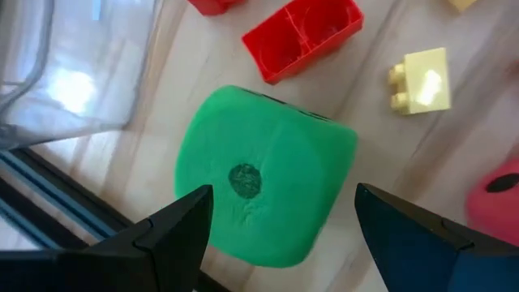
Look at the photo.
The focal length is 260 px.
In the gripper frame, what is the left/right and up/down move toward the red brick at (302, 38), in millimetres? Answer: Right by 13 millimeters, up by 64 millimeters.
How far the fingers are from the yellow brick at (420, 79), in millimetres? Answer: Approximately 96 millimeters.
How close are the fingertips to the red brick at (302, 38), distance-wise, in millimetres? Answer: Approximately 96 millimeters.
